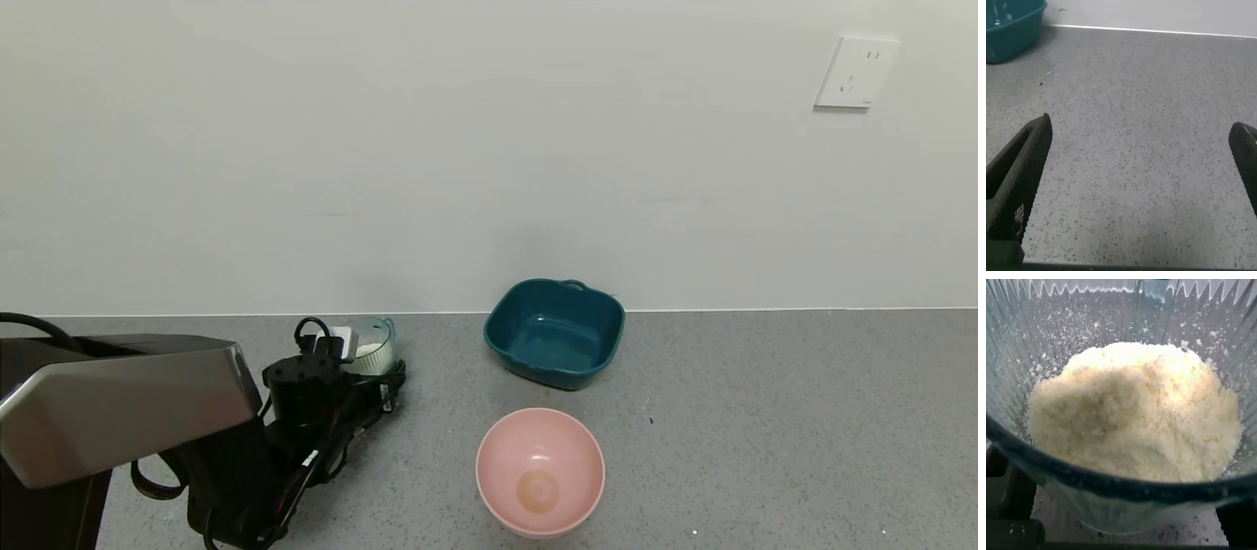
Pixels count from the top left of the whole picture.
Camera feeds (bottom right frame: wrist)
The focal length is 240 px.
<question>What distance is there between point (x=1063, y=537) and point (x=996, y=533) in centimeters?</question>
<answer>9.2</answer>
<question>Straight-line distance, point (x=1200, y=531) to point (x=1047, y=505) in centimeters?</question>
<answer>9.4</answer>
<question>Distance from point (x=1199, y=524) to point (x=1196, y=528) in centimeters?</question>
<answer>0.3</answer>
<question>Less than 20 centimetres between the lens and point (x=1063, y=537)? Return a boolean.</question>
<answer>true</answer>
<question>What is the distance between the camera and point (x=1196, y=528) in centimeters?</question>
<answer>14.9</answer>
